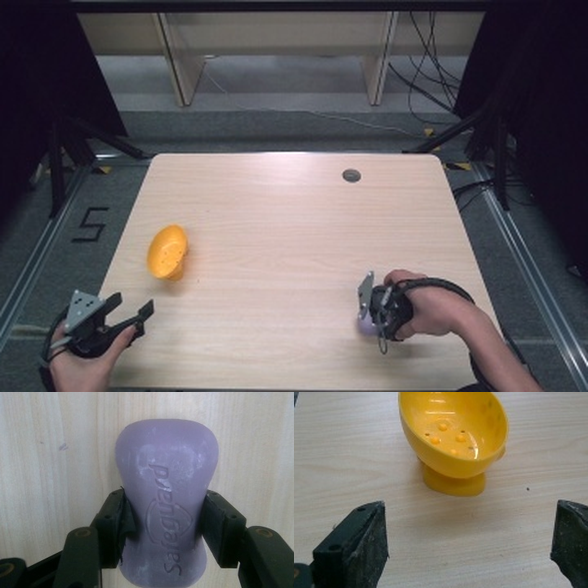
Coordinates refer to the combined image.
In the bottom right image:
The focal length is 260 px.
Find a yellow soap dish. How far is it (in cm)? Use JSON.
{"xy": [454, 421], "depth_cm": 21.9}
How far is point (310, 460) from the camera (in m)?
0.212
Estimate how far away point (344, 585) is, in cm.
6.6
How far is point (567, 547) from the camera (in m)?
0.091
